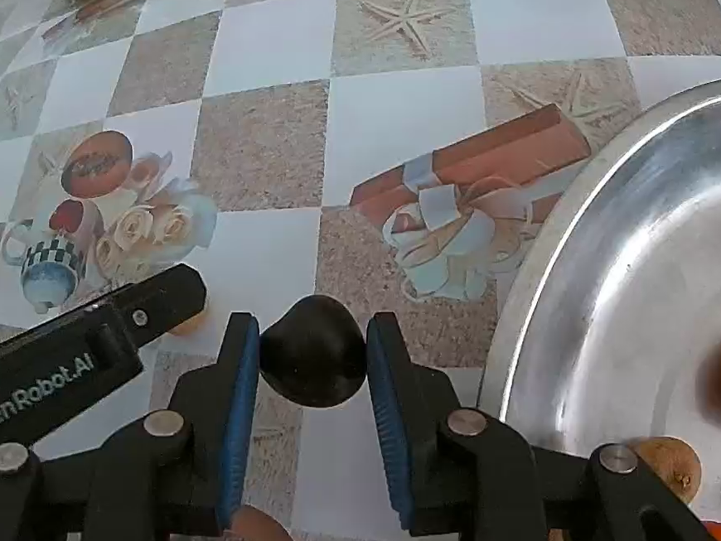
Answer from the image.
(1) what depth is the tray at
[centimeters]
Solution: About 13.5 cm.
(2) Give the depth of the dark fruit relative to the camera. [centimeters]
Solution: Its depth is about 11.8 cm.
(3) Could you tell me the width of the dark fruit in centimeters?
Solution: Looks like 2.7 cm.
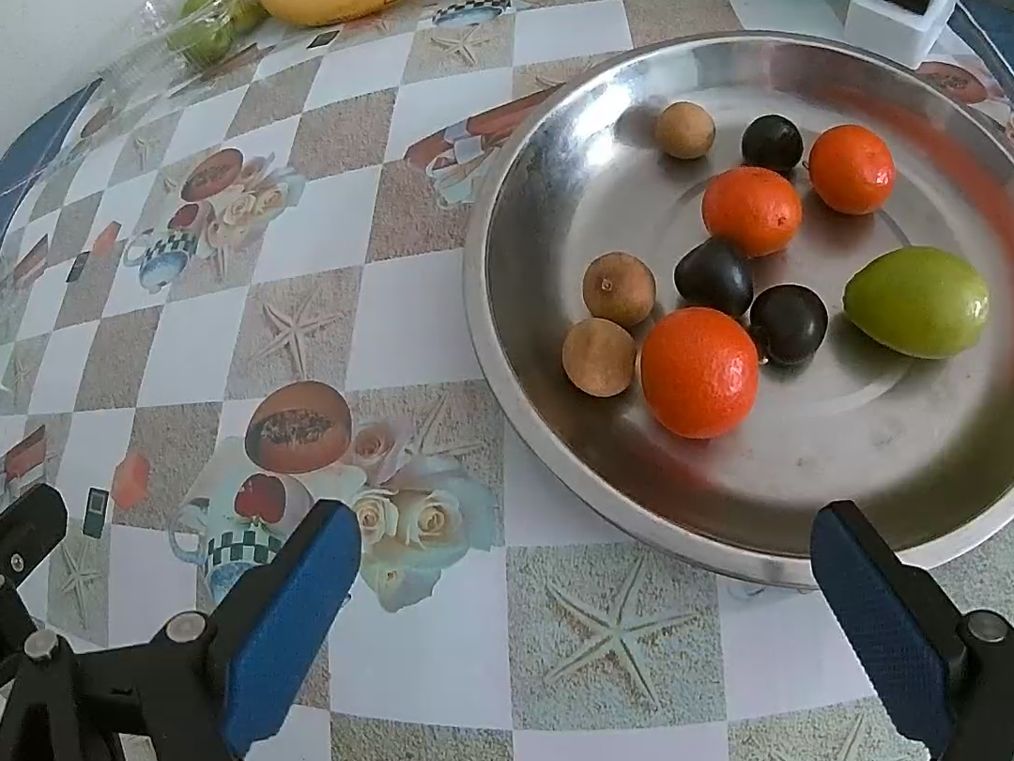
(4) what depth is the green fruit at
[centimeters]
Solution: About 16.6 cm.
(5) Give the depth of the largest relative to the camera. [centimeters]
Solution: Its depth is about 16.1 cm.
(6) Could you tell me the width of the largest in centimeters?
Solution: Looks like 3.6 cm.
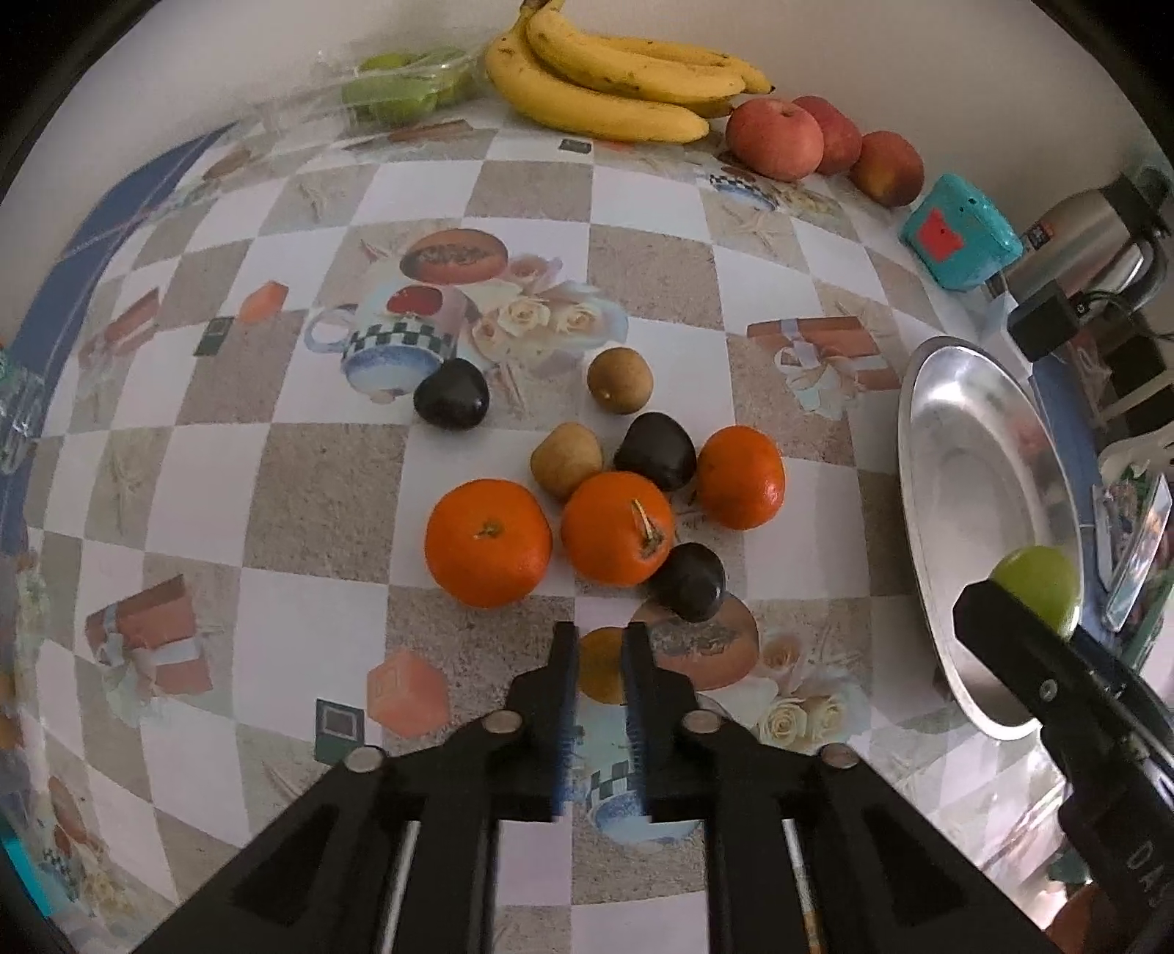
(7) what depth is the oranges at
[centimeters]
Solution: About 12.3 cm.
(8) Give the depth of the small brown fruit relative to the camera. [centimeters]
Solution: Its depth is about 14.4 cm.
(9) Could you tell me the width of one of the oranges in centimeters?
Solution: Looks like 3.8 cm.
